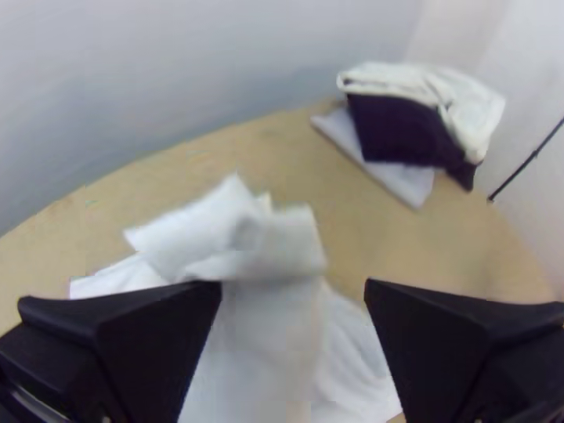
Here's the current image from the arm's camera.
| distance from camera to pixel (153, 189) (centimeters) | 30.3 |
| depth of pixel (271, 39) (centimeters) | 42.5 |
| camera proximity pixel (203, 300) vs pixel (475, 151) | pixel (203, 300) |
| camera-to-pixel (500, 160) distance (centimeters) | 89.5 |
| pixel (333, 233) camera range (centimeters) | 31.1 |
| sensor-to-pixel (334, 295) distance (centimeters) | 26.7 |
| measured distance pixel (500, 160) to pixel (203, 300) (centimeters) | 130.8 |
